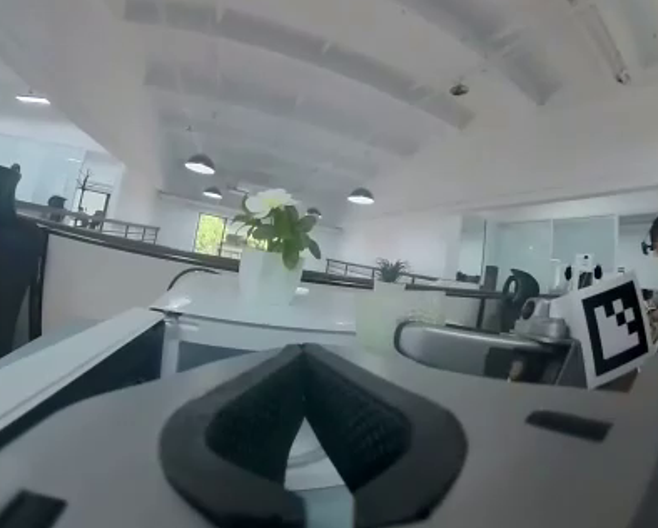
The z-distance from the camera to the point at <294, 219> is 1 ft.
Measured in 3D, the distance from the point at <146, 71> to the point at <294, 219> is 15 ft.
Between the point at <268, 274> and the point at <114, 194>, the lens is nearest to the point at <268, 274>.
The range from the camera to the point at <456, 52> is 7 ft.
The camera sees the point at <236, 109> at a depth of 12 ft.
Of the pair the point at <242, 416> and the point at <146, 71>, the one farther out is the point at <146, 71>.
